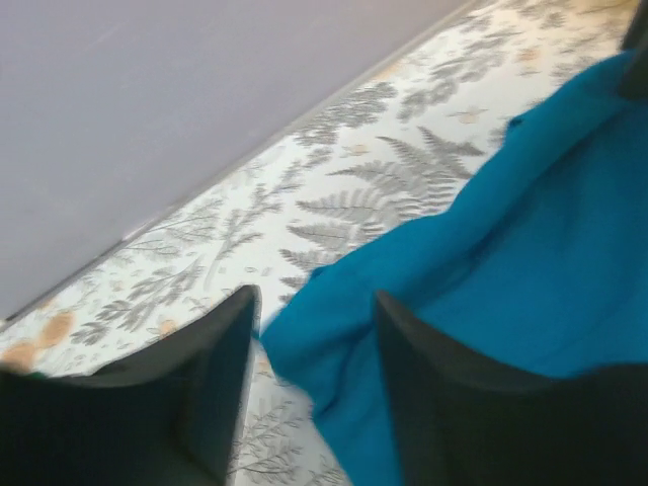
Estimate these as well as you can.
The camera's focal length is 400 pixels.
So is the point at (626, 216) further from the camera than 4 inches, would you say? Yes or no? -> yes
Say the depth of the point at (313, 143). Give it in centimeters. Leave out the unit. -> 29.4
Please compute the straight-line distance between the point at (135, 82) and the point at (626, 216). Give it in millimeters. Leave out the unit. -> 298
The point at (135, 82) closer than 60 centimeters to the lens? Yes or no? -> yes
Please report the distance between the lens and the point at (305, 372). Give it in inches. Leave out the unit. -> 7.5
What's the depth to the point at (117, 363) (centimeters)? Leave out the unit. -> 7.7
